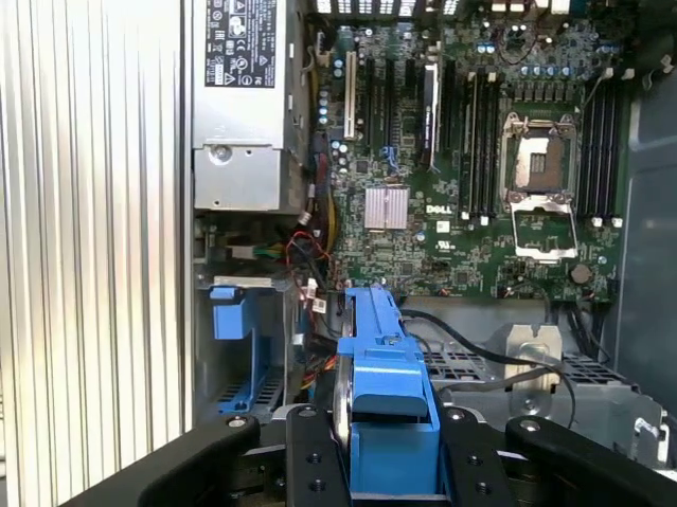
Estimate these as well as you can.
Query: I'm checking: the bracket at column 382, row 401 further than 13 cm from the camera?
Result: no
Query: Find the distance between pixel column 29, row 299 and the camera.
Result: 48.8 cm
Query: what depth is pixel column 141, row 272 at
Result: 48.0 cm
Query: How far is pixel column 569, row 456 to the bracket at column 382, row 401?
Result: 4.2 cm
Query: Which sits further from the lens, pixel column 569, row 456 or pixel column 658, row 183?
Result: pixel column 658, row 183
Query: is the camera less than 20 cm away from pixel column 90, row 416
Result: no
